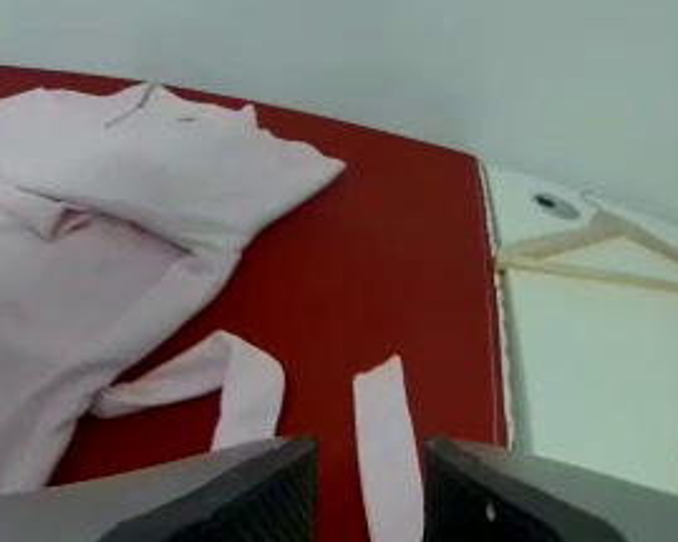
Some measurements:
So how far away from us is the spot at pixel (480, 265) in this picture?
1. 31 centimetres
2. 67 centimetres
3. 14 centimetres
1. 31 centimetres

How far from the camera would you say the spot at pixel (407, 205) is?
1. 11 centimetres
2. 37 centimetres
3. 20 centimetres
2. 37 centimetres

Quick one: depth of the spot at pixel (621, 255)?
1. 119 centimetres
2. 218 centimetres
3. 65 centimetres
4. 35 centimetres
4. 35 centimetres

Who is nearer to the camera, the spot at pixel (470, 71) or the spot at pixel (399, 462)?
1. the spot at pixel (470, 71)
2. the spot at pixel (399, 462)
2. the spot at pixel (399, 462)

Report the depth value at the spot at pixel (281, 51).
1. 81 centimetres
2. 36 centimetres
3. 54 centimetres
3. 54 centimetres

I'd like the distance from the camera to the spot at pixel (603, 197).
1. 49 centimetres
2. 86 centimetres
1. 49 centimetres

